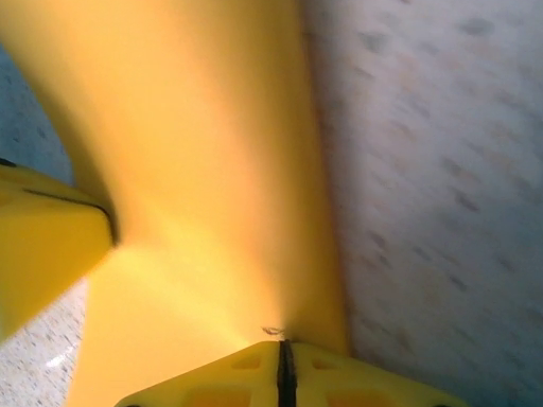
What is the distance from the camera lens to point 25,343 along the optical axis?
7.68 inches

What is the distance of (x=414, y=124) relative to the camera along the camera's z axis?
0.213 feet

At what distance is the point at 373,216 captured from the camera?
0.073m

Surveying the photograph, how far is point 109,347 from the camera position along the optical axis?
147 millimetres

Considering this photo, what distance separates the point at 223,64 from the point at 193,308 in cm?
6.4

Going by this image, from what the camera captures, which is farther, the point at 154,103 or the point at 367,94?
the point at 154,103

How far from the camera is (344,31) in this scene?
68mm

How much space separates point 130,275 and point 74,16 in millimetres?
72

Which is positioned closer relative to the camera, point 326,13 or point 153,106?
point 326,13

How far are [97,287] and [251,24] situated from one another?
0.105 meters

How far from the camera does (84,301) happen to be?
0.148 meters

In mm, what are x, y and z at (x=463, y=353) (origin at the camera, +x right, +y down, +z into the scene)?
(33, 26, 69)

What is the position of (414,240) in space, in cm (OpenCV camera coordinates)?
(2.4, 0.6, 7.0)

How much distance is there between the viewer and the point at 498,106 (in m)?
0.057

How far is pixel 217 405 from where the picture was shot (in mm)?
70

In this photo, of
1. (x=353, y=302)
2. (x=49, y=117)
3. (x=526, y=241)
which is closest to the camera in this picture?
(x=526, y=241)

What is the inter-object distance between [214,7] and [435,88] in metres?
0.042

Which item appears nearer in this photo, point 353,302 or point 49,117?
point 353,302

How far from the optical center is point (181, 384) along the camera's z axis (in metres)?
0.070

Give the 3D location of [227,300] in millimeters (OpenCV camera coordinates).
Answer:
(-11, 23, 101)

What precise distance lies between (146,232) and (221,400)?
0.057 m

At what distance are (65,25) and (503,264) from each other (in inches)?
4.55

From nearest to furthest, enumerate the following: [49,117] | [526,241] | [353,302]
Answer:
[526,241] → [353,302] → [49,117]
